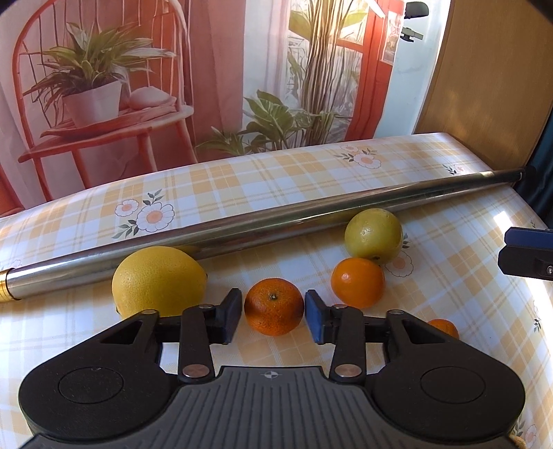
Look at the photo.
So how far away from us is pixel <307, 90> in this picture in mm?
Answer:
533 mm
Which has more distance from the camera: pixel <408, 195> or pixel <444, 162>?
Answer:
pixel <444, 162>
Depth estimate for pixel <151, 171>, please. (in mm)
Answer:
566 mm
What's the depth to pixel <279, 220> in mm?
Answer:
200 mm
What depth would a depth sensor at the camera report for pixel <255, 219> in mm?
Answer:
195 mm
